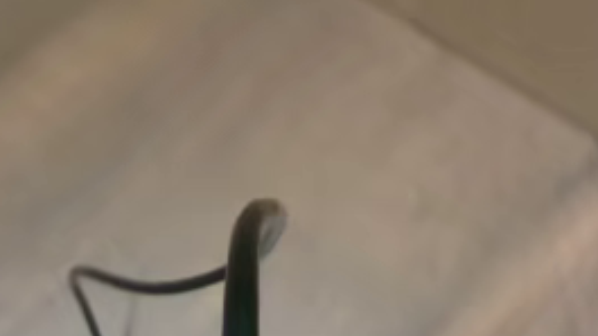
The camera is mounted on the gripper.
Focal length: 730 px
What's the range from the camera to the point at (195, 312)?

449 millimeters.

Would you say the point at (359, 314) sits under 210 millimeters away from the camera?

Nope.

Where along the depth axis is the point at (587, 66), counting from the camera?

451 millimeters.

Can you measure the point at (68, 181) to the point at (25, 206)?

33 millimeters.

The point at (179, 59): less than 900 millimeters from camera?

Yep.

